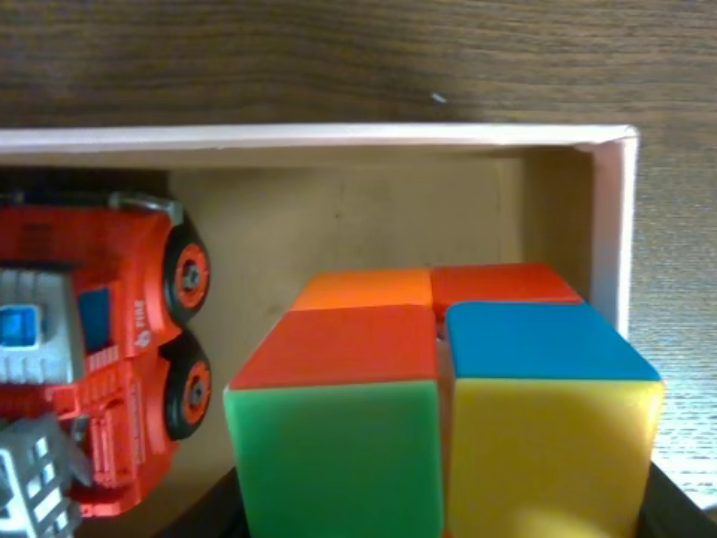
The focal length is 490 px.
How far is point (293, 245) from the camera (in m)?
0.187
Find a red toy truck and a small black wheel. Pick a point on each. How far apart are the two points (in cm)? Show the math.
Red toy truck: pixel (82, 271), depth ≈ 13.5 cm
Small black wheel: pixel (185, 274), depth ≈ 16.8 cm
Gap across the image ≈ 1.3 cm
Depth gap = 16.8 - 13.5 = 3.3 cm
Total distance = √(gap across the image² + depth gap²) = √(1.3² + 3.3²) = 3.5 cm
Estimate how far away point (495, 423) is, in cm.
6.4
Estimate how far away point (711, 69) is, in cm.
18.9
